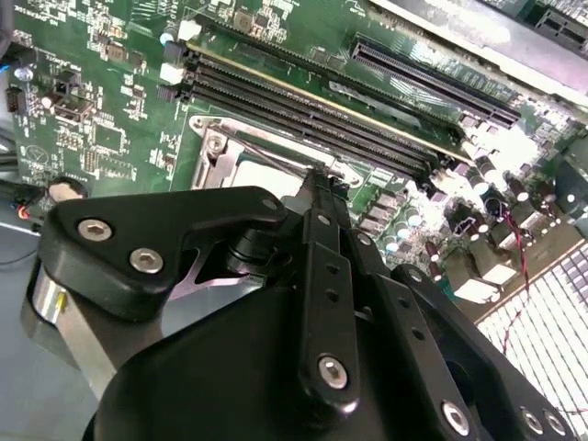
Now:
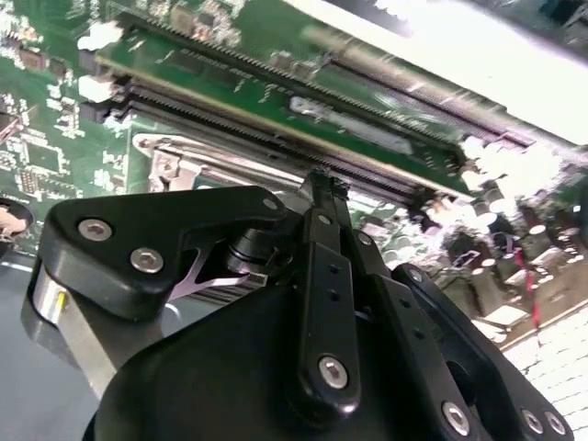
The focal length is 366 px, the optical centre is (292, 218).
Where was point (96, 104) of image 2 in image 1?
[170, 86]
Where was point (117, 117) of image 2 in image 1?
[185, 98]
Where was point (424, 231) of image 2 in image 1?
[429, 197]
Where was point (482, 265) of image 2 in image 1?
[478, 231]
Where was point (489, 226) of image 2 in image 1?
[483, 197]
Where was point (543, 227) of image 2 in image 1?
[527, 195]
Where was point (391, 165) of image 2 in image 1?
[406, 133]
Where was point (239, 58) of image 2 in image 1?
[285, 51]
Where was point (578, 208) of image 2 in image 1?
[555, 181]
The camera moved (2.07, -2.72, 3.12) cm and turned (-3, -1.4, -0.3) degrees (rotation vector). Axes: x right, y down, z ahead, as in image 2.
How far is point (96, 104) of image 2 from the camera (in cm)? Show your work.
Same point in image 1: (170, 86)
Lens distortion: small
Without the rotation = (170, 86) rotated by (3, 1.4, 0.3) degrees = (178, 64)
Shift in x = 178 - 96 = 82 px
Pixels from centre = 178 - 292 = -114 px
Depth = (focal length * move right - pixels from centre * move ahead) / shift = (366 * 2.07 - (-114) * 3.12) / 82 = (757.62 - (-355.68)) / 82 = 1113.3 / 82 = 13.6 cm
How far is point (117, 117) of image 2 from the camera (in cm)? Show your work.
Same point in image 1: (185, 98)
Lens distortion: small
Without the rotation = (185, 98) rotated by (3, 1.4, 0.3) degrees = (193, 77)
Shift in x = 193 - 117 = 76 px
Pixels from centre = 193 - 292 = -99 px
Depth = (focal length * move right - pixels from centre * move ahead) / shift = (366 * 2.07 - (-99) * 3.12) / 76 = (757.62 - (-308.88)) / 76 = 1066.5 / 76 = 14.0 cm
